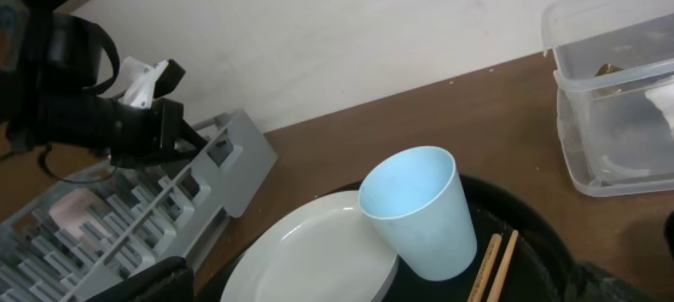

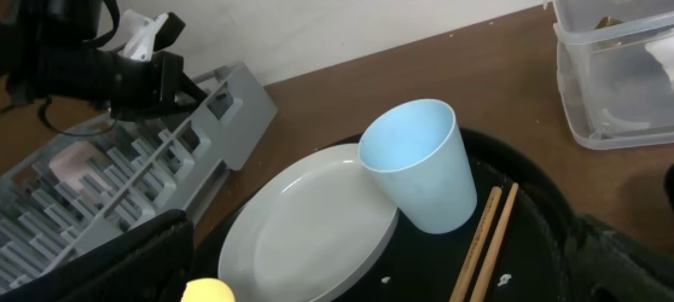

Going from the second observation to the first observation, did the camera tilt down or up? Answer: up
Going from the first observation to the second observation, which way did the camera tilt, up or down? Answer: down
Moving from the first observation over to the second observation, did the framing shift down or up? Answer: down
